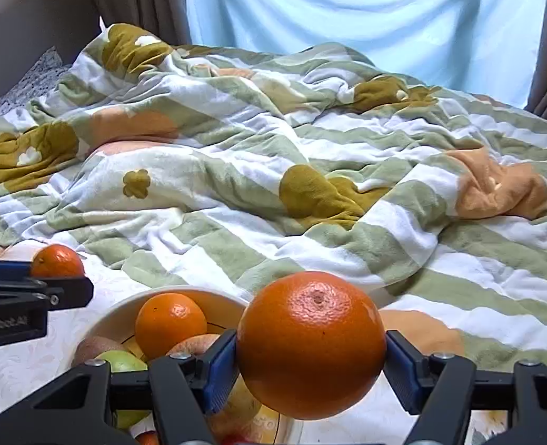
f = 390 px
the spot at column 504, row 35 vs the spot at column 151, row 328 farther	the spot at column 504, row 35
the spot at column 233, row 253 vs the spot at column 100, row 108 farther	the spot at column 100, row 108
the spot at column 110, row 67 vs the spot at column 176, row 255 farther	the spot at column 110, row 67
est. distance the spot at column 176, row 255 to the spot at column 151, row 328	14.6 inches
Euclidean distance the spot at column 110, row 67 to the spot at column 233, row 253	29.5 inches
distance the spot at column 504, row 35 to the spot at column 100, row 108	48.1 inches
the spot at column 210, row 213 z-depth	27.9 inches
